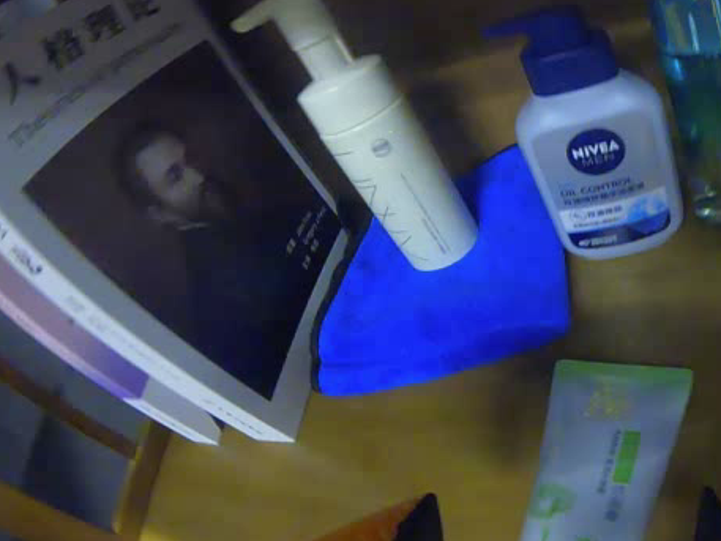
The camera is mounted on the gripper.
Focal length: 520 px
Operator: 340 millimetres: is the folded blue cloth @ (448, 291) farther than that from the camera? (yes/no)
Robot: No.
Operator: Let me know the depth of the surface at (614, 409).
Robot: Around 169 millimetres.
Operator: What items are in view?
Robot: Books, two pump bottles, a blue cloth, a green-and-white tube, a clear bluish-green container
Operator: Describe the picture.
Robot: A wooden surface holds books on the left, a blue cloth with a white pump bottle on it, a NIVEA MEN pump bottle, and a green-and-white tube, with dark gripper tips at the bottom edge.
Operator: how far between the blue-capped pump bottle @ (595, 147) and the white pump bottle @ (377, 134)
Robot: Around 97 millimetres.
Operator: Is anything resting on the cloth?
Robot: Yes, a pump bottle
